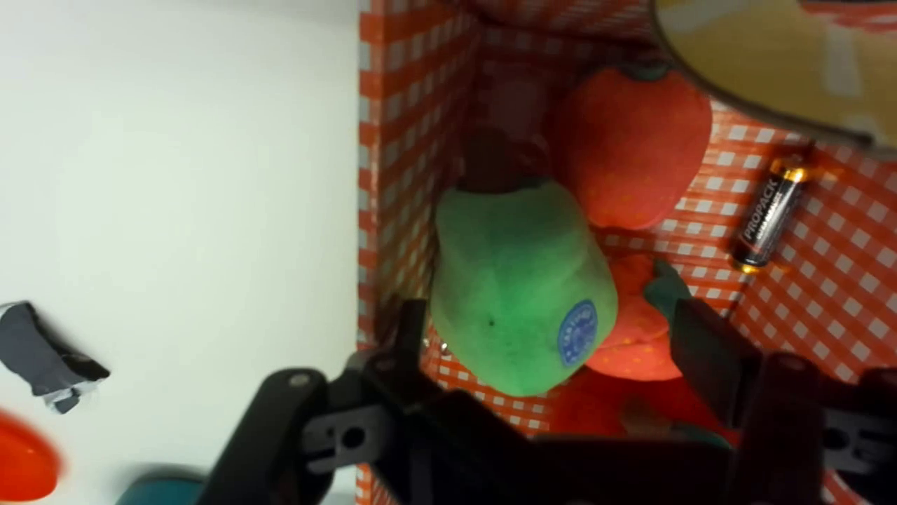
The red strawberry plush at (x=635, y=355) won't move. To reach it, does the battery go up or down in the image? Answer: down
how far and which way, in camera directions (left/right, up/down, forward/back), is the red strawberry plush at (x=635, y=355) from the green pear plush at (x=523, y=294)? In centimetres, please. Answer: 4.7 cm to the right; 2.6 cm down; 4.2 cm forward
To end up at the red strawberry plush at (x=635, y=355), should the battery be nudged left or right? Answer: left
